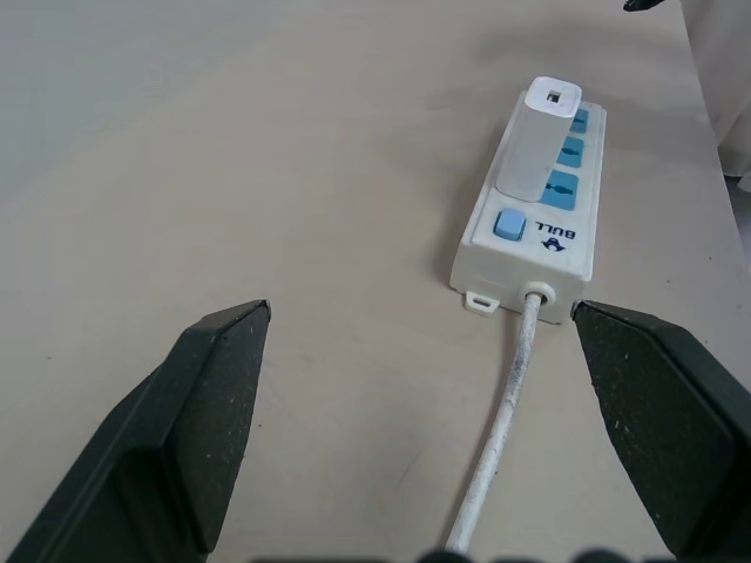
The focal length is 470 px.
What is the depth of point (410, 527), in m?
0.156
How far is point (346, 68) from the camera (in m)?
0.376
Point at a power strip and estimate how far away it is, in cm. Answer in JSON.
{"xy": [522, 246], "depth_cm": 20.1}
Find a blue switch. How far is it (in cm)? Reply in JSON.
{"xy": [509, 223], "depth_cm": 20.6}
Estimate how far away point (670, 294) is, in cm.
24.0
